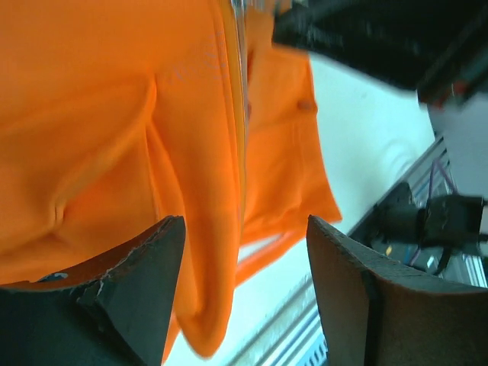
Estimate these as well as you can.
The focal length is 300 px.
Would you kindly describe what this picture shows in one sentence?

A black gripper is positioned near a piece of creased orange fabric over a pale surface, with another dark object reaching in from the top right.

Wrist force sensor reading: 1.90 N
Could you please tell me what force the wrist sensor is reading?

The wrist force sensor is reading 1.90 N.

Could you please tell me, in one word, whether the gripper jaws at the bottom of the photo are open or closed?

Open

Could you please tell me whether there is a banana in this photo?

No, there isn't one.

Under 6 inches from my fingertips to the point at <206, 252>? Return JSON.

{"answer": true}

